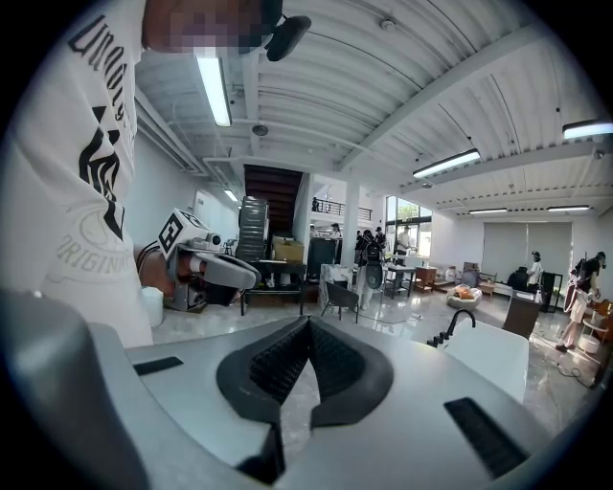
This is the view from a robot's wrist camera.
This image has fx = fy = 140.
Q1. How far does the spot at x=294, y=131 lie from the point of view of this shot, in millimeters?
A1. around 1945 mm

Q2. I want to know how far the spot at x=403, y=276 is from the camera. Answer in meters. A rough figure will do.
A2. around 3.58 m

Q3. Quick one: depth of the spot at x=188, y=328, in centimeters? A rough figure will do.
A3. around 142 cm

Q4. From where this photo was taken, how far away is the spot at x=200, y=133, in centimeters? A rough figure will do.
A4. around 173 cm

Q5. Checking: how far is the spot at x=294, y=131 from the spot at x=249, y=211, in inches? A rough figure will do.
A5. around 65 in

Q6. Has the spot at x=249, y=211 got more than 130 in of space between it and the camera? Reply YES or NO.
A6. NO

